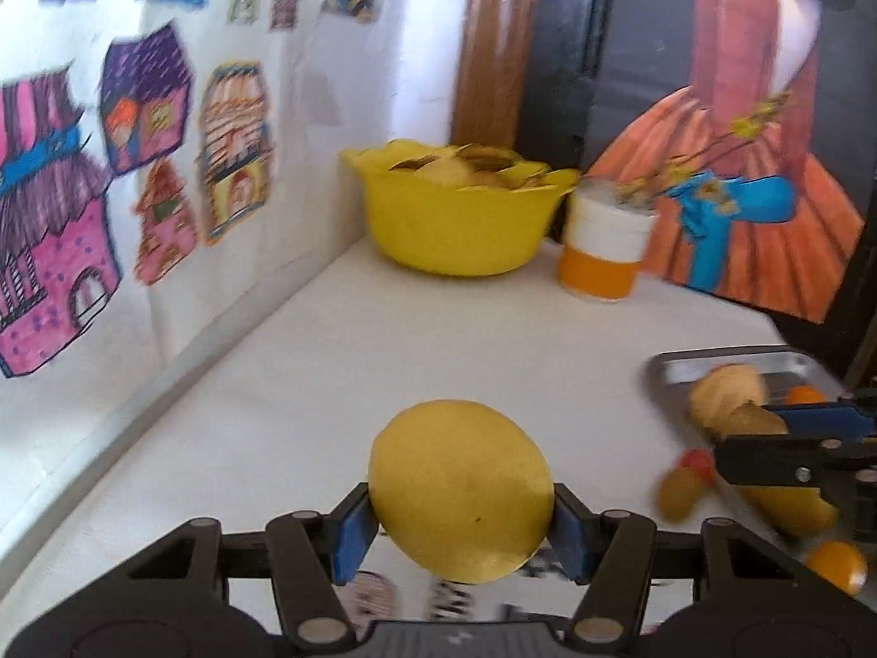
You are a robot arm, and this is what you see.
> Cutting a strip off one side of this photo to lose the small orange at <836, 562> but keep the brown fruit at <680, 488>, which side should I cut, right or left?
right
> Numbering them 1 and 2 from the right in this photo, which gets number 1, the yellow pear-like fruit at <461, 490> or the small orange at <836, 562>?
the small orange
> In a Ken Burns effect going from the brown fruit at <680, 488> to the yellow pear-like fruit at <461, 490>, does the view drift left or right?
left
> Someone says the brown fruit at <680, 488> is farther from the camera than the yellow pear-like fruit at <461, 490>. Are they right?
yes
